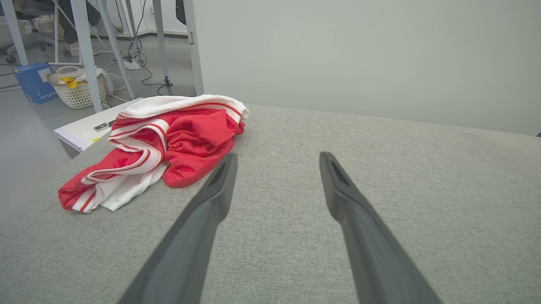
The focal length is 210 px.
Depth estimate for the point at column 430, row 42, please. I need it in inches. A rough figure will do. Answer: 19 in
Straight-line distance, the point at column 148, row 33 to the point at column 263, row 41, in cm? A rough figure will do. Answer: 254 cm
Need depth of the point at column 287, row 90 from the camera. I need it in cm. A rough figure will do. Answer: 63 cm
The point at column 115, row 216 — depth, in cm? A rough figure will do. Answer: 20 cm
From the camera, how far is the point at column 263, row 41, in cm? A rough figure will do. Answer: 56 cm
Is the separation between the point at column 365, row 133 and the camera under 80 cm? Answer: yes
